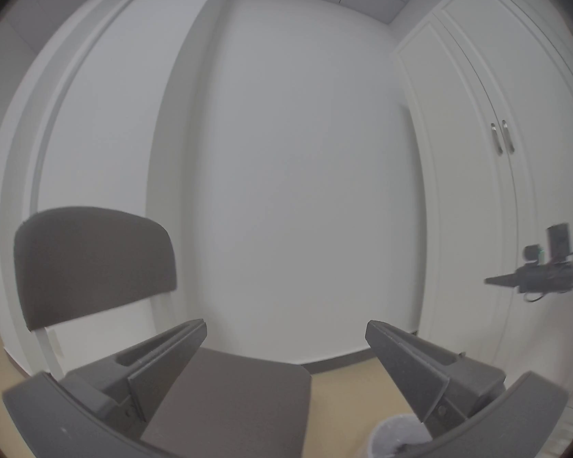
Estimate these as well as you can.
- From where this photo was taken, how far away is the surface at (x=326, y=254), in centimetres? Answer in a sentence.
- The surface at (x=326, y=254) is at a depth of 79.2 centimetres.
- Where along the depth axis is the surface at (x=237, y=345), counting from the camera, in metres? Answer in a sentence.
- The z-distance from the camera to the surface at (x=237, y=345) is 0.697 metres.
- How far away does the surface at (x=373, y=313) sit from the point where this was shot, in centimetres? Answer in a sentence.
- The z-distance from the camera to the surface at (x=373, y=313) is 83.7 centimetres.
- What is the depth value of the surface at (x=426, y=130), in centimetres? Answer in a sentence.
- The range from the camera to the surface at (x=426, y=130) is 61.8 centimetres.
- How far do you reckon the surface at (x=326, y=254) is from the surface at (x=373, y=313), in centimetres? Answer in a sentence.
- Measured in 3D, the distance from the surface at (x=326, y=254) to the surface at (x=373, y=313) is 45.0 centimetres.
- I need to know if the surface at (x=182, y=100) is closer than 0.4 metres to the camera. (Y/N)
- N.
